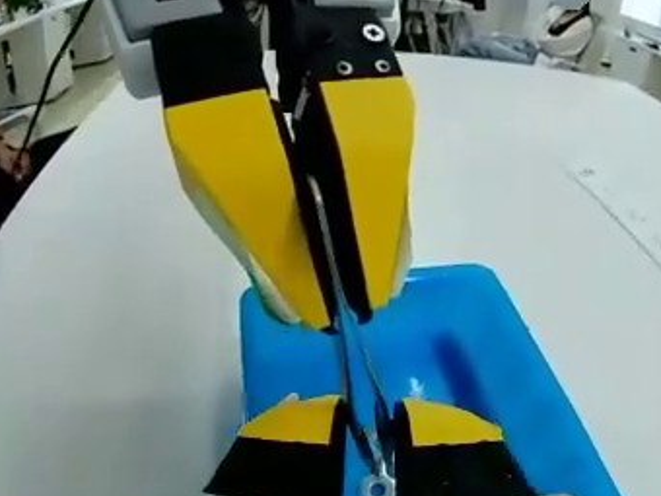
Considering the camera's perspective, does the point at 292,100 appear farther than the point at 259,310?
No

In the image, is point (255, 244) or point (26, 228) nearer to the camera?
point (255, 244)

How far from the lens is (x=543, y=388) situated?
147 millimetres

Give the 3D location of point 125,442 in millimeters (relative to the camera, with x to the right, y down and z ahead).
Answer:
(-102, 95, 167)

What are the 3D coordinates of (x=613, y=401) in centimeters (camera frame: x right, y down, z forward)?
(15.8, 9.3, 18.4)

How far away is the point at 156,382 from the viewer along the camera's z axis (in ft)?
0.65

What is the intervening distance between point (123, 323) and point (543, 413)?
0.23 m

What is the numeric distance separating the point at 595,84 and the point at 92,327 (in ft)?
3.26

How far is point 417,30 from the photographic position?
203.4 cm

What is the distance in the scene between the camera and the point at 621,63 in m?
2.34

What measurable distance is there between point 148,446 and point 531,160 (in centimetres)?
43.2

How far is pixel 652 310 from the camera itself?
235mm

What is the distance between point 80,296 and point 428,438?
0.24 meters

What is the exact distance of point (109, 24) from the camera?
72 mm

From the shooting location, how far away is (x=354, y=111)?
8.0 centimetres

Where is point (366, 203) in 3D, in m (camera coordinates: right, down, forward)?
(0.007, -0.009, 0.079)

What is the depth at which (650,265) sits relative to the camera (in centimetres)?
27.3

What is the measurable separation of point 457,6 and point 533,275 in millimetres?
2202

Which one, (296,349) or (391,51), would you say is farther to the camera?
(296,349)

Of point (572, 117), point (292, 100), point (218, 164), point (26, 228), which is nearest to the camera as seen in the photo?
point (218, 164)

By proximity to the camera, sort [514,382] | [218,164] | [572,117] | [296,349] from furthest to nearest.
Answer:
[572,117] → [296,349] → [514,382] → [218,164]

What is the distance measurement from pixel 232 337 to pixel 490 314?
138 millimetres

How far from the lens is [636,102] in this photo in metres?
0.68
